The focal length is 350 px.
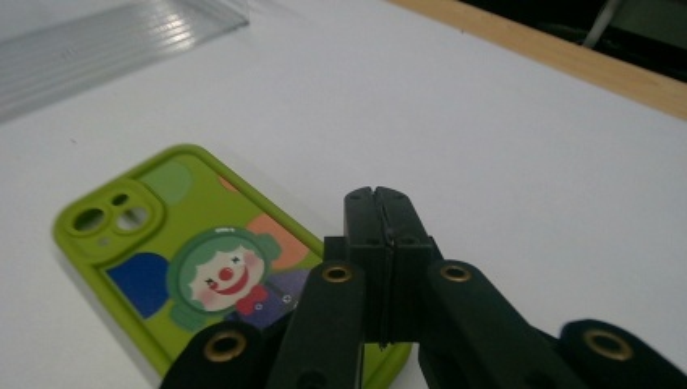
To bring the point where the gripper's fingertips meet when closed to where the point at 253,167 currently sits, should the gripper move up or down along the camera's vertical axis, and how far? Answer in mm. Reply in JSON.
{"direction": "up", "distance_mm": 21}

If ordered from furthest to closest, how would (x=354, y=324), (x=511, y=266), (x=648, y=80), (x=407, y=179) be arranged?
(x=648, y=80)
(x=407, y=179)
(x=511, y=266)
(x=354, y=324)

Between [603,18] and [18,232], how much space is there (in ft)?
5.247

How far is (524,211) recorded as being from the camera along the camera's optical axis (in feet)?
0.592

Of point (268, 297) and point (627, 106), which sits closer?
point (268, 297)

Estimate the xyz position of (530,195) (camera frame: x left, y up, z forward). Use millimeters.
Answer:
(-101, -1, 188)

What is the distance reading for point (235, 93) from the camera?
0.756 feet

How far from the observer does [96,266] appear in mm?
142

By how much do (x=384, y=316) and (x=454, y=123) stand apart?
0.173 meters

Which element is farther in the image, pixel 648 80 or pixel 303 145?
pixel 648 80

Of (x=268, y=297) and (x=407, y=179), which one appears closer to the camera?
(x=268, y=297)

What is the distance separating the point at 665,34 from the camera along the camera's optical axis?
1.183 metres

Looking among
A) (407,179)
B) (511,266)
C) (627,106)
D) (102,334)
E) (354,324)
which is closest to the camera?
(354,324)

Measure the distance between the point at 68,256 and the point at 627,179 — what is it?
28.2 centimetres

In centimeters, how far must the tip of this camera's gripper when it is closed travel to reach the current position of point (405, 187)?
7.9

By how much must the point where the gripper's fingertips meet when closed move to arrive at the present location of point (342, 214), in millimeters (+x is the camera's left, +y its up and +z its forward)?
(9, -4, 62)

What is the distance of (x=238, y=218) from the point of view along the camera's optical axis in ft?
0.519

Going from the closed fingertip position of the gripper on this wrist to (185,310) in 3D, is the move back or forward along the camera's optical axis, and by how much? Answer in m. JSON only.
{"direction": "forward", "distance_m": 0.020}

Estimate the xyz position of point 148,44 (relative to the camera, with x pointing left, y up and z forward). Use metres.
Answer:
(0.145, 0.111, 0.260)

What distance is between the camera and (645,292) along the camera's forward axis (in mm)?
156

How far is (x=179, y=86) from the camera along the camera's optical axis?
23.2 cm

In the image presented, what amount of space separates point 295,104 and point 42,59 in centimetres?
18.2

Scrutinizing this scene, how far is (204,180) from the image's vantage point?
0.559 feet

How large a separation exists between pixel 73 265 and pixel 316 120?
0.141m

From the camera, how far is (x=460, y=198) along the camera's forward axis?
0.604ft

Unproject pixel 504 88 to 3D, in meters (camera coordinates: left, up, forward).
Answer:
(-0.114, 0.075, 0.248)

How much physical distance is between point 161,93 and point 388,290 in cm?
21.6
